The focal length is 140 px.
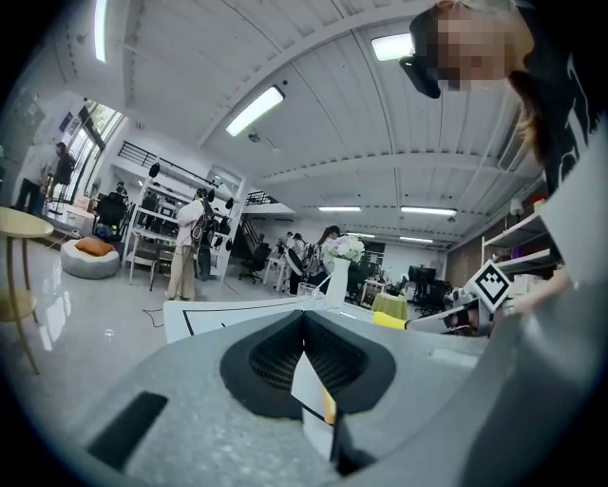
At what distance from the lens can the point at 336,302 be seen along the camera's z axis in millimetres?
647

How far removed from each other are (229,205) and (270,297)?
2.12m

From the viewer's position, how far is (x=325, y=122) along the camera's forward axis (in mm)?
1731

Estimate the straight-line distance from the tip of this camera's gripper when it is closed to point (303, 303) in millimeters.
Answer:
434

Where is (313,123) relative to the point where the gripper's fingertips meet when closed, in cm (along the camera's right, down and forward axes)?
(13.8, -181.7, 168.2)

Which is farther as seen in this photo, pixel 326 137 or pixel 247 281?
pixel 247 281

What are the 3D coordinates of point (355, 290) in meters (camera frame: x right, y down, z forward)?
(1.725, 1.666, 4.507)

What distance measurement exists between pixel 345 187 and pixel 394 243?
331.2cm

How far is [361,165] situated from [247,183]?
9.308ft

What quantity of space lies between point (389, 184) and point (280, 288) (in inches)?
140.85

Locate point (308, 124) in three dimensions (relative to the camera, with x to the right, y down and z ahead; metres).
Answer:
(0.062, -1.781, 1.832)

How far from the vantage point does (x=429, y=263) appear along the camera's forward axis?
441.2cm

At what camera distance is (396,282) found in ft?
15.47

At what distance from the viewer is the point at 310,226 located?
516.6 centimetres

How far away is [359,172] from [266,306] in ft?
9.79

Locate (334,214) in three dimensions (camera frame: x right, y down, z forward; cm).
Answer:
(108.8, -94.0, 498.2)

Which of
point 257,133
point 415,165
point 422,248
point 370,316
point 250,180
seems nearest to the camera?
point 370,316

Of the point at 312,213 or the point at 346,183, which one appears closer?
the point at 346,183

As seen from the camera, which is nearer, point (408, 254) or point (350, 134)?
point (350, 134)

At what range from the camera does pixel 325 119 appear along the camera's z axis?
1.68 metres

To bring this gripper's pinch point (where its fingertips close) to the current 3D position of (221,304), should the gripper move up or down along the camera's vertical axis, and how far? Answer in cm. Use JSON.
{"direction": "down", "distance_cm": 13.7}

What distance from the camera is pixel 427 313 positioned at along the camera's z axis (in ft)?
12.51

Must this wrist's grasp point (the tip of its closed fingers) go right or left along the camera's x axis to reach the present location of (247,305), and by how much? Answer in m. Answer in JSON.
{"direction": "left", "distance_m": 0.191}

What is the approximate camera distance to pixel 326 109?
4.993ft

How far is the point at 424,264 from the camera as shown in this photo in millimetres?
4522

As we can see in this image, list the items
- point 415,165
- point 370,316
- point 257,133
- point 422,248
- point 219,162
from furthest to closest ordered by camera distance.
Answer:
point 422,248, point 219,162, point 257,133, point 415,165, point 370,316

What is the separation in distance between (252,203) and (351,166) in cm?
431.7
